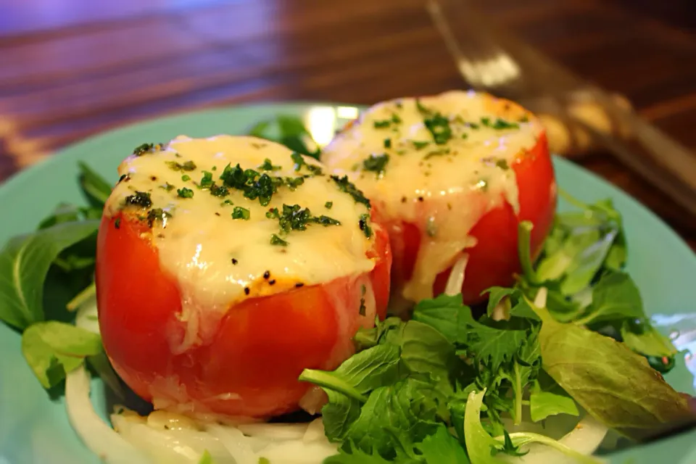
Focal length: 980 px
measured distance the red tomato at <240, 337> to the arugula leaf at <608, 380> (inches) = 3.7
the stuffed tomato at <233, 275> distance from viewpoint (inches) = 8.7
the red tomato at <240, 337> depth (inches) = 8.9
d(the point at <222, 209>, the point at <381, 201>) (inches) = 2.0
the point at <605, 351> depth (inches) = 9.9
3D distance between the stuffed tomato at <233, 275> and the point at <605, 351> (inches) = 3.9
